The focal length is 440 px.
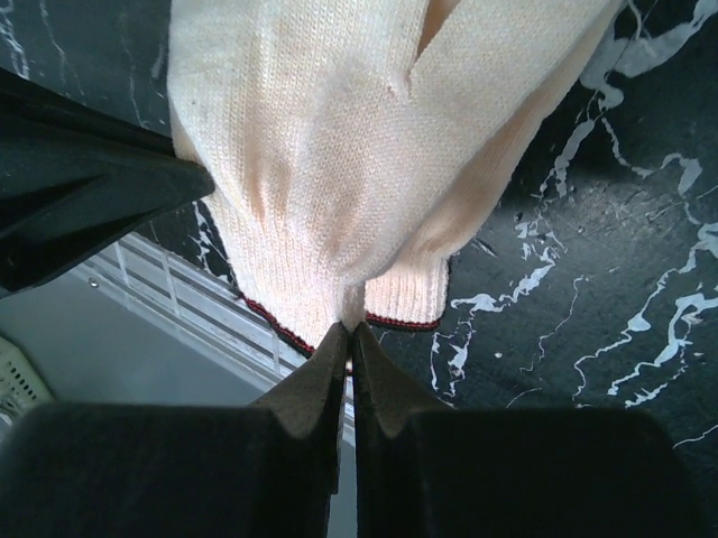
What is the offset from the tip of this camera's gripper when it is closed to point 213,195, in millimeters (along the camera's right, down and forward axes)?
(-52, -49, 14)

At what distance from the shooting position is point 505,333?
0.629 feet

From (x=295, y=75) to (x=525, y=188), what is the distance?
8.4 centimetres

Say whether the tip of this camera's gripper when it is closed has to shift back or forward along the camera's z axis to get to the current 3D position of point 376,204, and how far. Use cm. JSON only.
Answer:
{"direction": "back", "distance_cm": 2.1}

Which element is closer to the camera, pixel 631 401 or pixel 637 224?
pixel 637 224

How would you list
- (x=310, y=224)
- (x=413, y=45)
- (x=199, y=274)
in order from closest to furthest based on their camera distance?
(x=413, y=45), (x=310, y=224), (x=199, y=274)

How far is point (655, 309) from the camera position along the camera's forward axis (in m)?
0.153

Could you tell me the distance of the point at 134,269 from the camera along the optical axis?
326 millimetres

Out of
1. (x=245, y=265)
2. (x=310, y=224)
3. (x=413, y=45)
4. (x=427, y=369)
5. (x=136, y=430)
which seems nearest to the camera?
(x=136, y=430)

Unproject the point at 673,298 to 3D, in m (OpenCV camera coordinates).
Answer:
(0.107, 0.008, 0.148)

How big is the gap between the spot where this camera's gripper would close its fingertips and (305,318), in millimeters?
19

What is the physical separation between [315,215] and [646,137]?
9.9 centimetres

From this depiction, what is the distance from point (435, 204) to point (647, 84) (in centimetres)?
6.5

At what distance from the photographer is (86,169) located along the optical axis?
141 millimetres

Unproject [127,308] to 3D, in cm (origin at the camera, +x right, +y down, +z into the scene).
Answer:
(-19.6, 2.9, 36.8)

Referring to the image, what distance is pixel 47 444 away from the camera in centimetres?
3.1

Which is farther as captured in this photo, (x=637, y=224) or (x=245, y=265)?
(x=245, y=265)

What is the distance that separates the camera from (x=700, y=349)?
0.504 ft

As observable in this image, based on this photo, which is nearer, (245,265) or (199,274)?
(245,265)

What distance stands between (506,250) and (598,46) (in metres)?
0.073

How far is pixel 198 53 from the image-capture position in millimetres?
136

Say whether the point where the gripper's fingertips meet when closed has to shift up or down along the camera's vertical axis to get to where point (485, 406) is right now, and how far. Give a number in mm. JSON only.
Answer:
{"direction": "down", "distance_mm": 49}

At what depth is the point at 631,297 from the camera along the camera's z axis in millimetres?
155

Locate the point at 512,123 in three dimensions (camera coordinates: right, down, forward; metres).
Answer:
(0.042, -0.042, 0.122)

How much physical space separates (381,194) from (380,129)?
18 mm

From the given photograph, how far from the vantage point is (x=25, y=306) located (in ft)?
1.672

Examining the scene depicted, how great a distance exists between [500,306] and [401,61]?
0.357ft
